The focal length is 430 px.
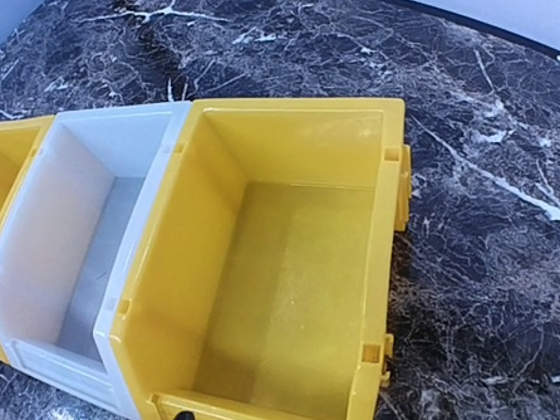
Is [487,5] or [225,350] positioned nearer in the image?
[225,350]

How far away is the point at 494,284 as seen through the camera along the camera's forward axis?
0.222 metres

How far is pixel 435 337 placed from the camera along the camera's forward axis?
219mm

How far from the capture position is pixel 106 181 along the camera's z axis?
32.7 cm

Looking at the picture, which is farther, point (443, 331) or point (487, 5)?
point (487, 5)

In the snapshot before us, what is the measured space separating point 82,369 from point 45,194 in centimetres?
12.3

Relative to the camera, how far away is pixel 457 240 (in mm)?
241

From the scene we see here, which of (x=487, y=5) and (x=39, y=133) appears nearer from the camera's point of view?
(x=39, y=133)

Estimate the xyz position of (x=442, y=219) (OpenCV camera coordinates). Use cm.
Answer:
(9.9, 0.6, 25.0)

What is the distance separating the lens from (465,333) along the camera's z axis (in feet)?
0.706

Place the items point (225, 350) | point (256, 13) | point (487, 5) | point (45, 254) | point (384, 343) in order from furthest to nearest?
point (256, 13), point (487, 5), point (45, 254), point (225, 350), point (384, 343)

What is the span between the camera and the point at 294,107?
217 millimetres

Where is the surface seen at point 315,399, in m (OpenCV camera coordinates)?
(0.020, 0.103, 0.220)

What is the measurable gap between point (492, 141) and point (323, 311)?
0.159 meters

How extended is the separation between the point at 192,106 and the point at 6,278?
163 mm

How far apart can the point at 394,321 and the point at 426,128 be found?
0.441 feet

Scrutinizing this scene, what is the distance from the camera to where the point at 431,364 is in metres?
0.213

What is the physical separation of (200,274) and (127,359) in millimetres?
72

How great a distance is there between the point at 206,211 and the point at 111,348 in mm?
96

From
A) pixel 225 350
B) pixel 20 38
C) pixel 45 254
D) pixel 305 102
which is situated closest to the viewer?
pixel 305 102

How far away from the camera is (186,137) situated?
0.748ft

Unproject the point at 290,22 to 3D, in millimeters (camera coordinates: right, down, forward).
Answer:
(10, -175, 377)

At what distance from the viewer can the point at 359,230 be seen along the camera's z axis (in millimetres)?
259
